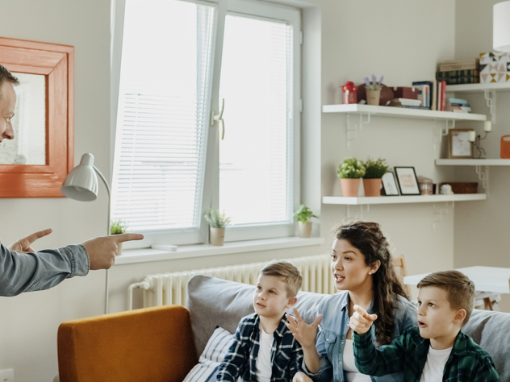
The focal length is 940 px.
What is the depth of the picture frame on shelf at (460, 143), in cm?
625.8
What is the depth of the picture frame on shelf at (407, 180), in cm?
590.2
